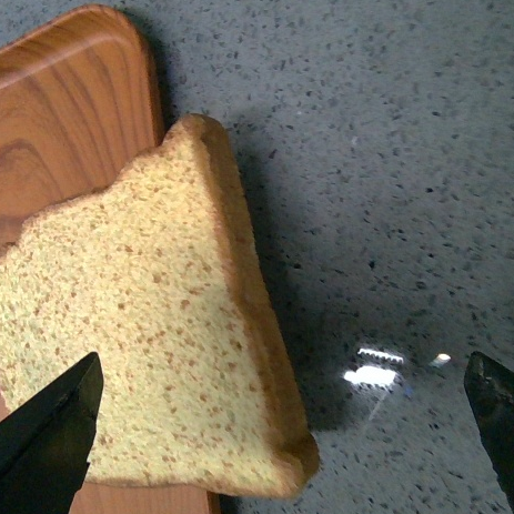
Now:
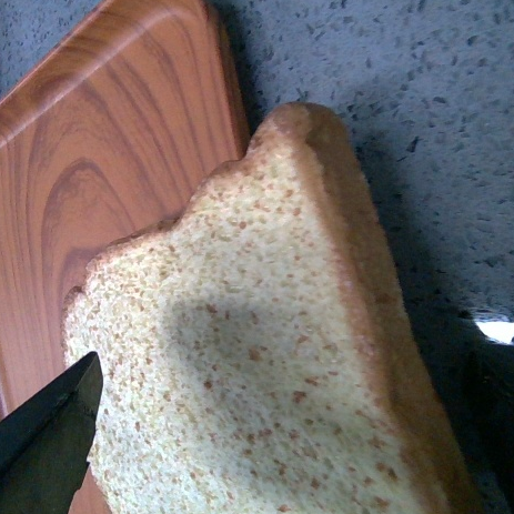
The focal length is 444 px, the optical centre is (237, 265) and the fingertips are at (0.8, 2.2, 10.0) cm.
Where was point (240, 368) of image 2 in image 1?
[146, 289]
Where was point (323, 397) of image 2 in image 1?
[200, 302]
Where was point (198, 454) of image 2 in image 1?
[108, 362]
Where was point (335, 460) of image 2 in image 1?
[205, 343]
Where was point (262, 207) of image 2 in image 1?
[170, 177]
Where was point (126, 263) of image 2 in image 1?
[61, 219]
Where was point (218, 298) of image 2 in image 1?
[134, 240]
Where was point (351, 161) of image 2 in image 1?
[229, 155]
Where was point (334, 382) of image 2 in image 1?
[208, 290]
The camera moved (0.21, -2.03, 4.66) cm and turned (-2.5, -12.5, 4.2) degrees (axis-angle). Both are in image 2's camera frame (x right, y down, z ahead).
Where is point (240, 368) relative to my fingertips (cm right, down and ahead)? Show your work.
In image 1: (146, 289)
Lens distortion: small
Without the rotation = (146, 289) rotated by (2.5, 12.5, -4.2) degrees = (245, 272)
Shift in y = 272 - 368 = -96 px
Pixels from centre = 272 - 265 = 7 px
Depth = (focal length · move down - pixels from centre · move ahead) / shift = (444 · (-2.03) - 7 · 4.66) / (-96) = (-901.32 - 32.62) / (-96) = -933.94 / (-96) = 9.7 cm
Right of the camera = (x - centre x) · depth / focal length = (240 - 237) · 9.7 / 444 = 0.1 cm
Down from the camera = (y - centre y) · depth / focal length = (368 - 265) · 9.7 / 444 = 2.3 cm
From the fingertips = (right, down, depth) - fingertips = (0.1, 2.3, 9.7) - (0.8, 2.2, 10.0) = (-0.7, 0.1, -0.3) cm
Would closing now pinch that exact spot? yes
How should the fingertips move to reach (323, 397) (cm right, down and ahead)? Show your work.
In image 1: (200, 302)
Lens distortion: small
Without the rotation = (200, 302) rotated by (2.5, 12.5, -4.2) degrees = (299, 282)
Shift in y = 282 - 397 = -115 px
Pixels from centre = 282 - 265 = 17 px
Depth = (focal length · move down - pixels from centre · move ahead) / shift = (444 · (-2.03) - 17 · 4.66) / (-115) = (-901.32 - 79.22) / (-115) = -980.54 / (-115) = 8.5 cm
Right of the camera = (x - centre x) · depth / focal length = (323 - 237) · 8.5 / 444 = 1.6 cm
Down from the camera = (y - centre y) · depth / focal length = (397 - 265) · 8.5 / 444 = 2.5 cm
From the fingertips = (right, down, depth) - fingertips = (1.6, 2.5, 8.5) - (0.8, 2.2, 10.0) = (0.8, 0.3, -1.5) cm
Would closing now pinch that exact spot? yes
